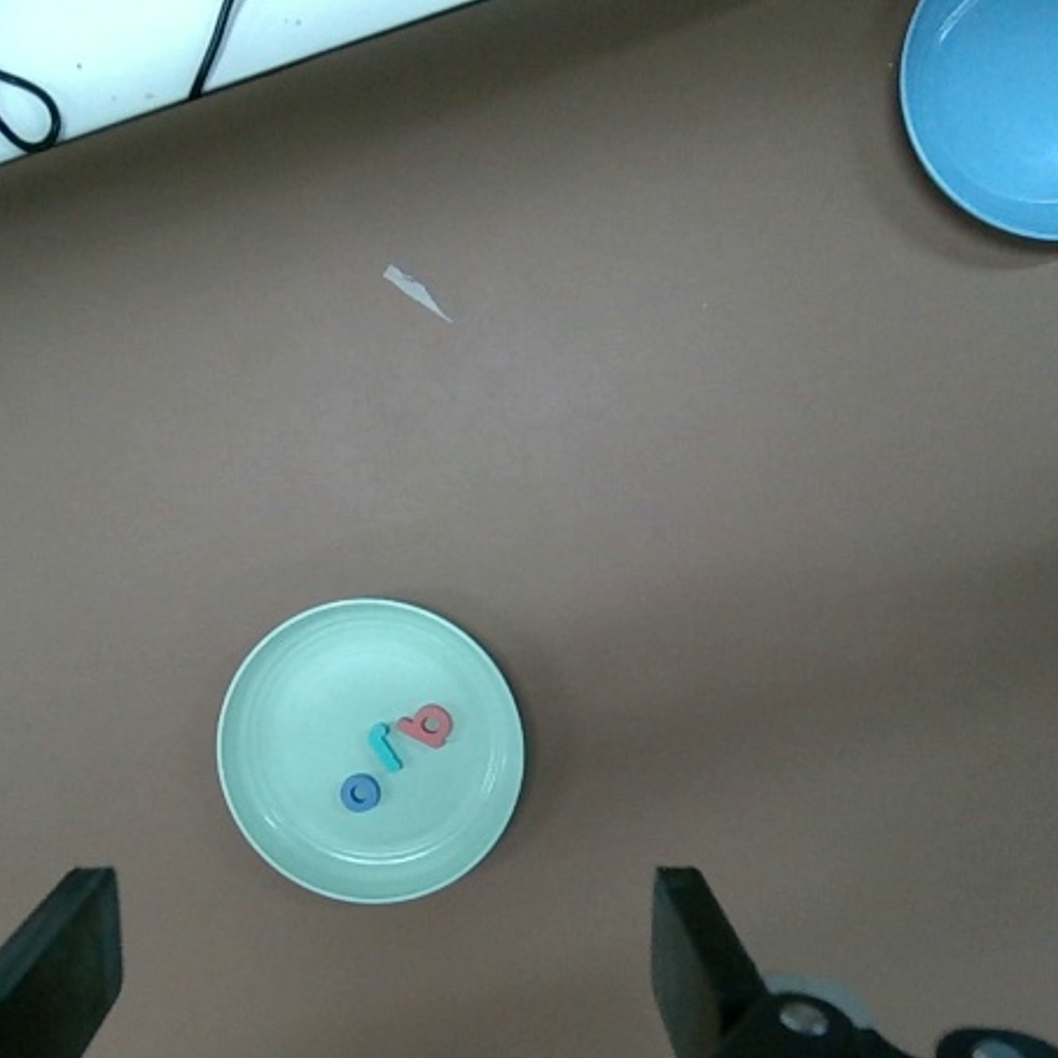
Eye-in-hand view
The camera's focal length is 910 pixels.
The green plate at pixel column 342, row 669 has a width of 19.6 cm.
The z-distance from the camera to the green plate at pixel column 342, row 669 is 59.5 cm.
